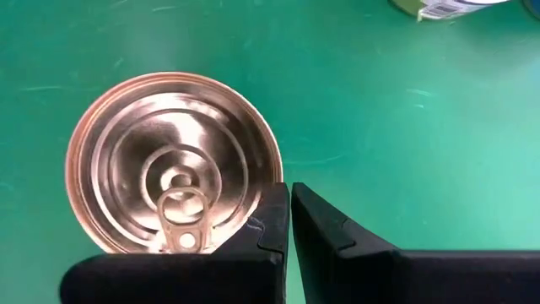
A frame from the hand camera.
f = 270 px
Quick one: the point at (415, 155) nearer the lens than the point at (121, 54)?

Nope.

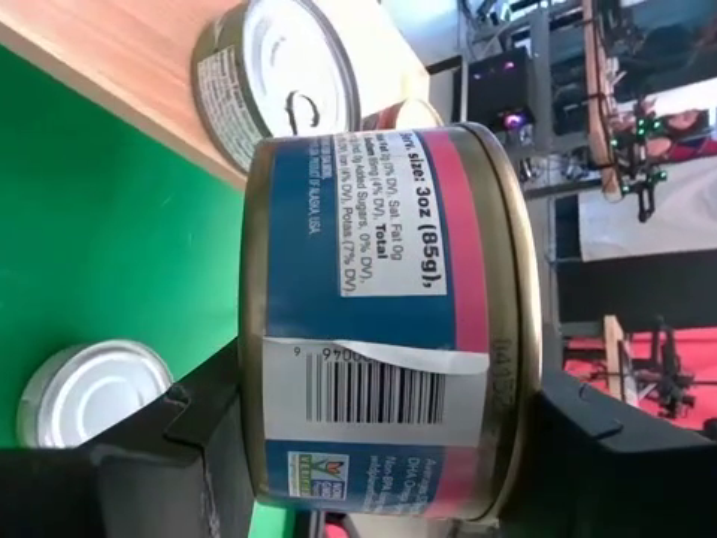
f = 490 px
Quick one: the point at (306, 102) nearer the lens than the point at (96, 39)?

Nope.

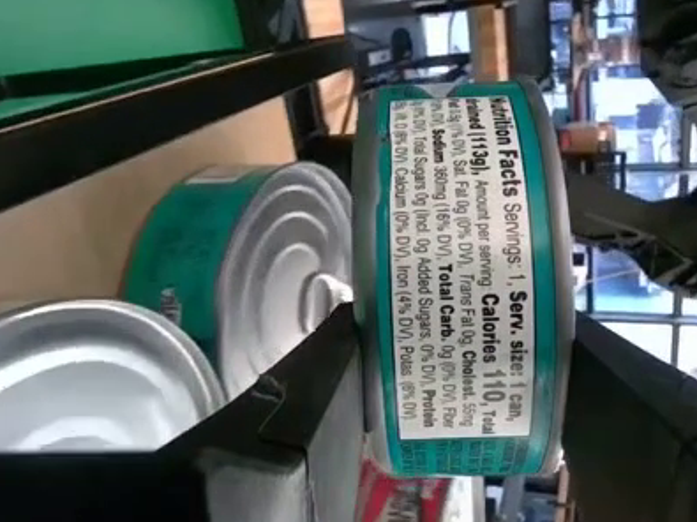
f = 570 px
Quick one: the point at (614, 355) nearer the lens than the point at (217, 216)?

Yep.

